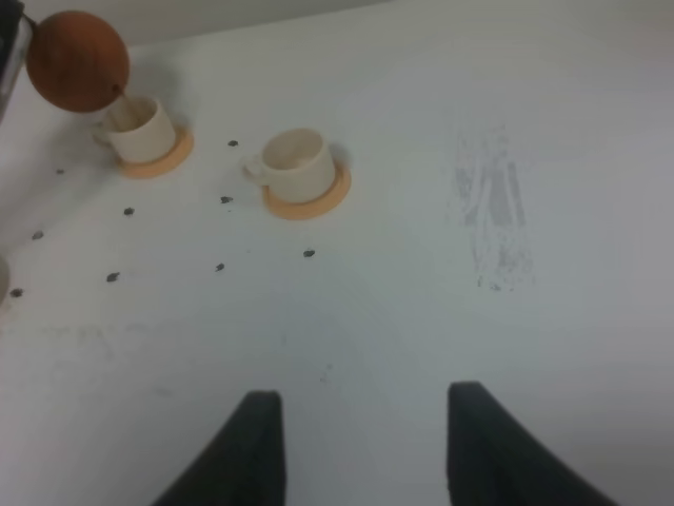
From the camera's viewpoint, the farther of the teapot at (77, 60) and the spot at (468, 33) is the spot at (468, 33).
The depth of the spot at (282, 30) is 696 mm.
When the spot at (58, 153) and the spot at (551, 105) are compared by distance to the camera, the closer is the spot at (551, 105).
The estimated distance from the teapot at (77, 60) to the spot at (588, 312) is 407 mm.
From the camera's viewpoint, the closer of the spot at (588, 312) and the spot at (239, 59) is the spot at (588, 312).
